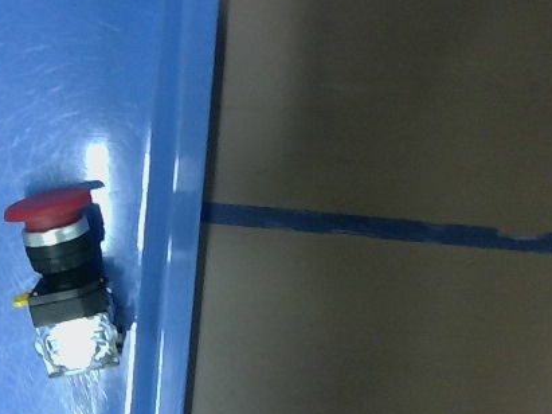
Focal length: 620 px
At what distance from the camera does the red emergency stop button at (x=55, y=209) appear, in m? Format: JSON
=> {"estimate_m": 0.261}
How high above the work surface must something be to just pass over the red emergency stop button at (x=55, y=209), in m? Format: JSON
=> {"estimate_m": 0.034}
